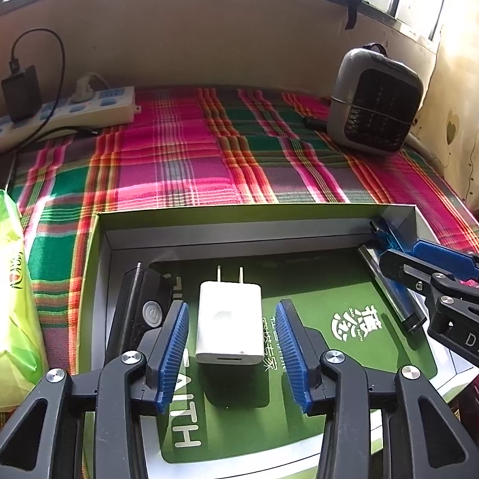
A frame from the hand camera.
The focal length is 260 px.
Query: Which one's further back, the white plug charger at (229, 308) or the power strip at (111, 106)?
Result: The power strip
